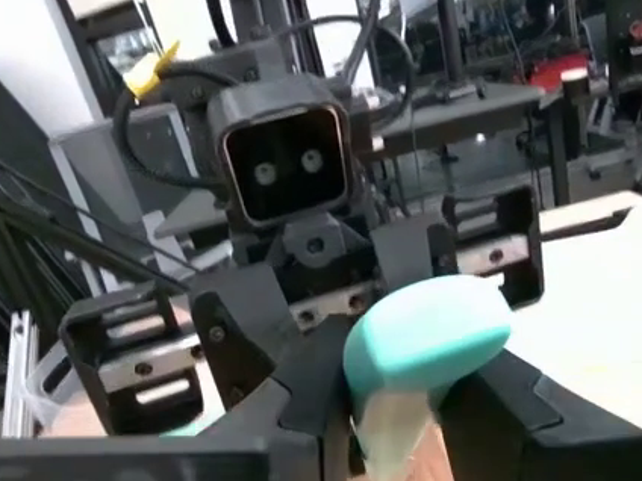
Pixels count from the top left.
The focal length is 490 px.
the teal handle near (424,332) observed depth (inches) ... 2.7
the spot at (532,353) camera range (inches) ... 15.0
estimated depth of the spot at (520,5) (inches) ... 119.8
